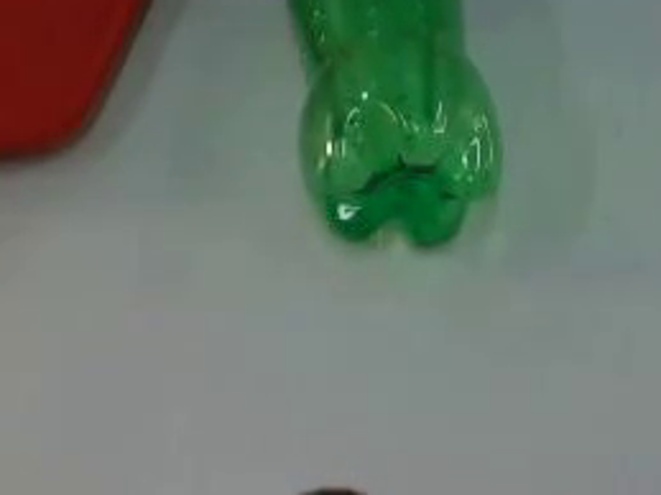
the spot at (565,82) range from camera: 0.526 m.
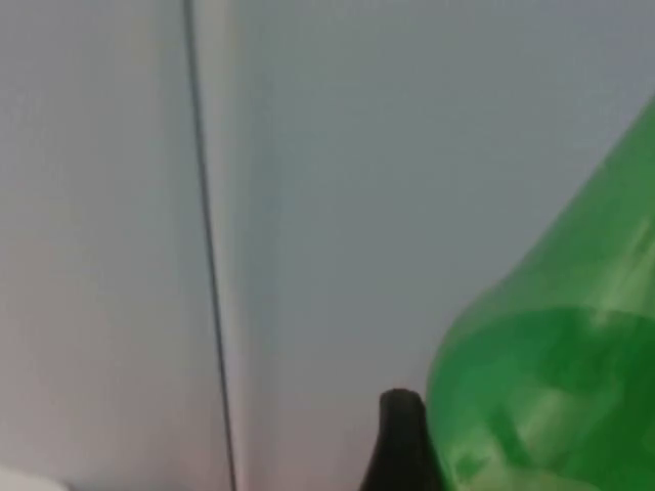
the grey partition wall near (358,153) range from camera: 0.244 m.
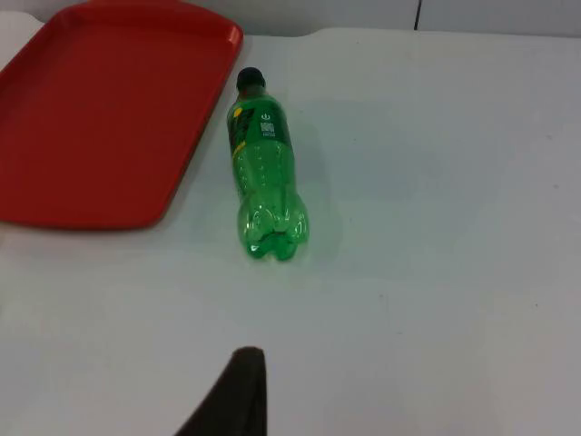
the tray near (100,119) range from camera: 0.611 m.
